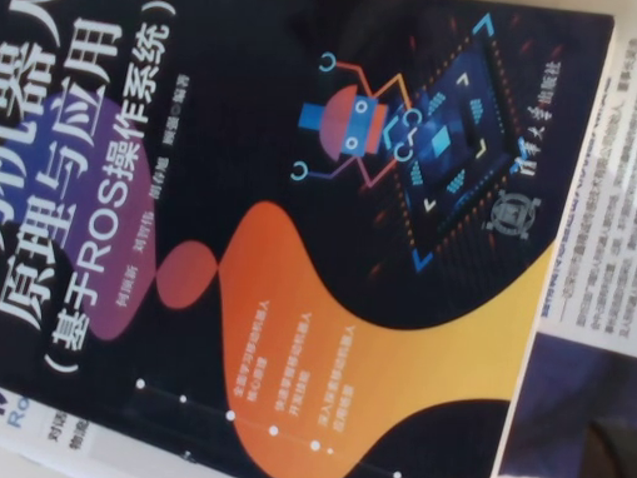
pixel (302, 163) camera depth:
26.5 cm
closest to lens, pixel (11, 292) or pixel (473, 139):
pixel (473, 139)
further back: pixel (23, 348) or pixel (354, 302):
pixel (23, 348)
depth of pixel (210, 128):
28.0 cm
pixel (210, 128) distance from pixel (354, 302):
8.5 cm
